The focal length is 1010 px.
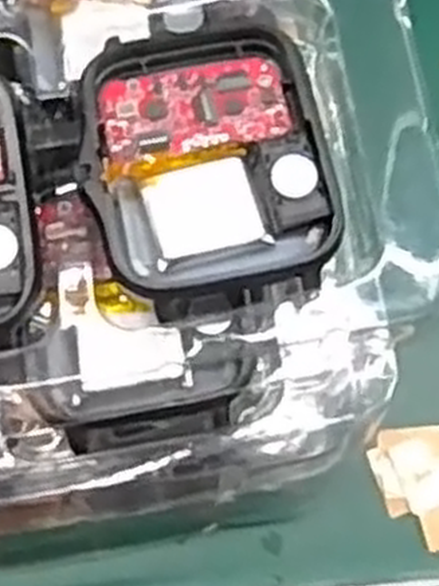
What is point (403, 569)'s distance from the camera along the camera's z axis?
22.7 centimetres

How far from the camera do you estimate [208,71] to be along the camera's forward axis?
16.4 centimetres

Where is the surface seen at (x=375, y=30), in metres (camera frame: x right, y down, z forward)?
(0.041, -0.070, 0.261)

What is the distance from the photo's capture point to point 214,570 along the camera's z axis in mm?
230

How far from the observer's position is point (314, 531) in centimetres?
23.1

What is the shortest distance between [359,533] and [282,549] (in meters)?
0.017

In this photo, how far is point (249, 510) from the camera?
232 mm

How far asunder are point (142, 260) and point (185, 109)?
0.085 feet

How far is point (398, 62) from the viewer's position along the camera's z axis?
25.9 cm

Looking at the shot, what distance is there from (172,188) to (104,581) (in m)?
0.106

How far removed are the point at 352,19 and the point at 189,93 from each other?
4.47 inches

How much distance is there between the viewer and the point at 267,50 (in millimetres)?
167

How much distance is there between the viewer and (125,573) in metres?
0.231

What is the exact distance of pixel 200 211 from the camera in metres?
0.161

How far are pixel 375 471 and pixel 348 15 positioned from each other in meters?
0.117

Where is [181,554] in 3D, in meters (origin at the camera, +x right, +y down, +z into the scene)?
(-0.008, 0.057, 0.231)

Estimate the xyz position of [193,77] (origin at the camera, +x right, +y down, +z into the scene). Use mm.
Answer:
(-4, -36, 164)
